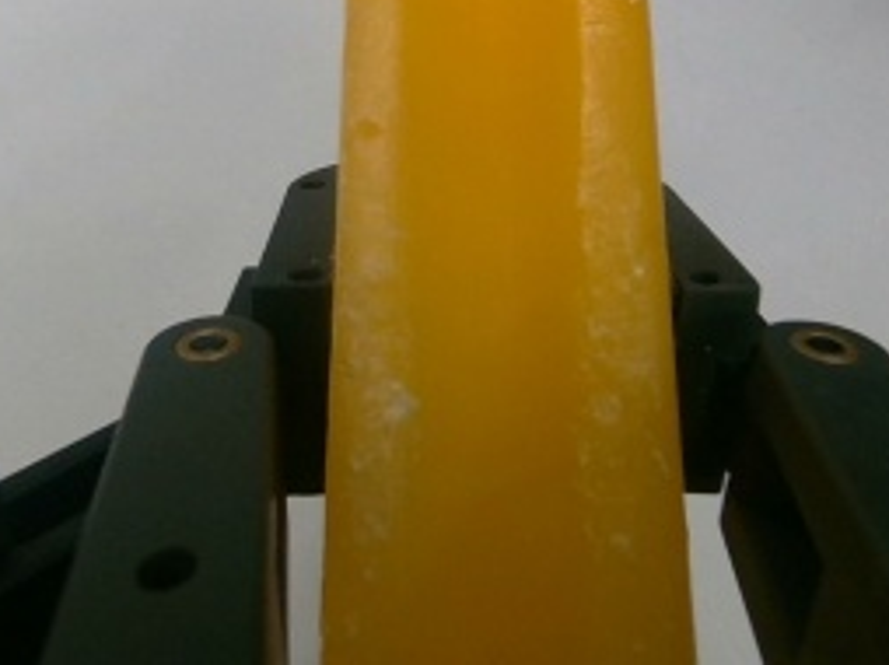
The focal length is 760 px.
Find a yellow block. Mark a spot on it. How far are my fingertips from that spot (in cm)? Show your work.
Where the fingertips would meet: at (457, 212), depth: about 10.8 cm
Yellow block: at (502, 481), depth: about 6.9 cm
Ahead = object depth - fingertip depth = 6.9 - 10.8 = -3.9 cm
Right of the fingertips: about 0.2 cm
Down from the fingertips: about 2.6 cm
Straight-line distance = sqrt(ahead^2 + right^2 + down^2) = sqrt((-3.9)^2 + 0.2^2 + 2.6^2) = 4.7 cm
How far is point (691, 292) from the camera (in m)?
0.081
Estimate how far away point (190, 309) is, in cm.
20.6
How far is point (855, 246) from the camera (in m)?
0.236
